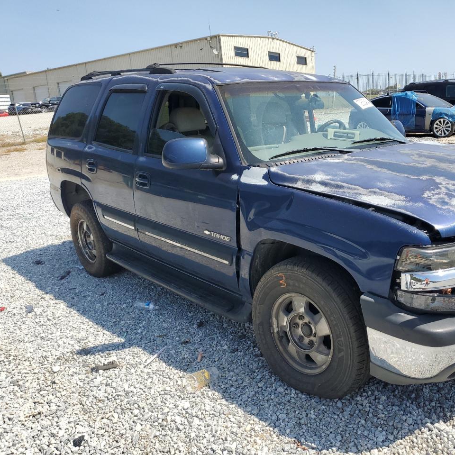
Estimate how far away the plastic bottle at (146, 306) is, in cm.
417.6
